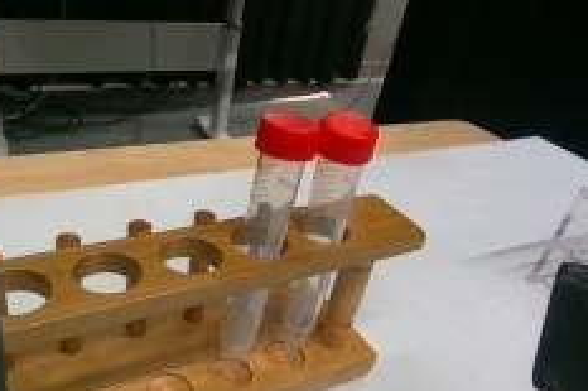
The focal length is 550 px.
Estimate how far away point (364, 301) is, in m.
0.33
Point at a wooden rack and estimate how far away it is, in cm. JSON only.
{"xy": [124, 387], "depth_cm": 23.3}
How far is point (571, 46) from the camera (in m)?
1.08
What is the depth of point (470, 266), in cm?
37.6
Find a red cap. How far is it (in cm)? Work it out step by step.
Location: (286, 140)
Edges: (256, 137), (316, 137)
Size in the image = 316 - 256 = 60 px
Physical size ~ 2.0 cm
Distance = focal length * physical size / size in the image = 550 * 2.0 / 60 = 18.3 cm
